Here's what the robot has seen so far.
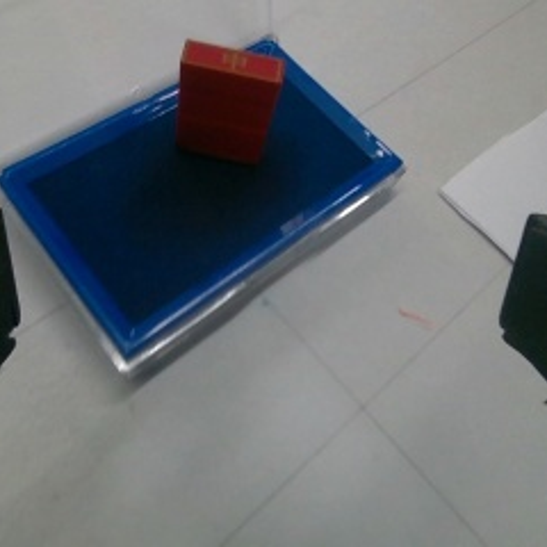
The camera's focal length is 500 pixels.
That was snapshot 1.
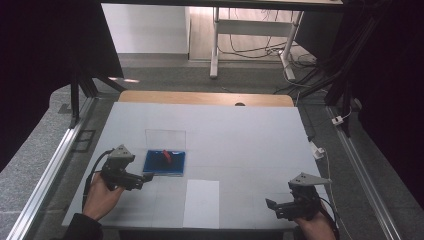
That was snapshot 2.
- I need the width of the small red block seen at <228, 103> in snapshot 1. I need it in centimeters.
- 3.2 cm.
